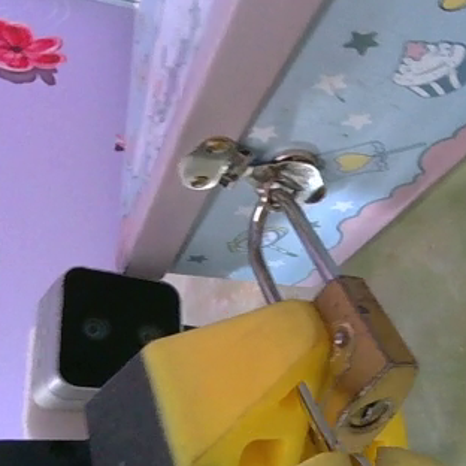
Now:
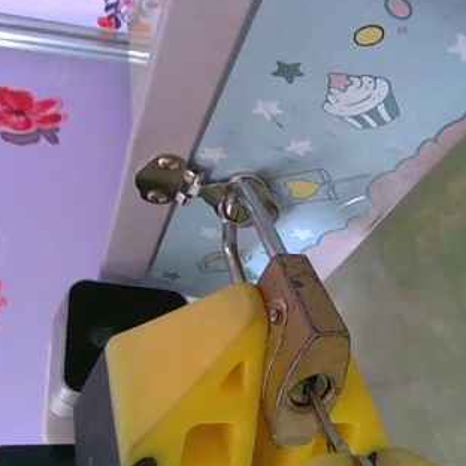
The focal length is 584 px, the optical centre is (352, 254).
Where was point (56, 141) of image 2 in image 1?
[52, 82]
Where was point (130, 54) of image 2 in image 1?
out of view
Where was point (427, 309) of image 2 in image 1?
[428, 248]
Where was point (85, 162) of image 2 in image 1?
[81, 107]
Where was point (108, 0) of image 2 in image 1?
out of view
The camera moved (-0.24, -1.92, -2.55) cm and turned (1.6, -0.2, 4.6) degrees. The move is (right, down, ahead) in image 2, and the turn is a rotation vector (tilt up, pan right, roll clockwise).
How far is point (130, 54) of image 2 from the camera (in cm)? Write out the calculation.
In image 1: out of view, so can't triangulate
Depth by eye ≈ 84.2 cm
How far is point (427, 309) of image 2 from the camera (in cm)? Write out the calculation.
In image 1: (428, 248)
Lens distortion: small
Without the rotation = (428, 248) rotated by (-1.6, 0.2, -4.6) degrees = (430, 258)
Disparity in y = 258 - 309 = -51 px
Pixels from centre = 258 - 254 = 4 px
Depth = (focal length · move down - pixels from centre · move ahead) / disparity = (584 · (-1.92) - 4 · (-2.55)) / (-51) = (-1121.28 - (-10.2)) / (-51) = -1111.08 / (-51) = 21.8 cm
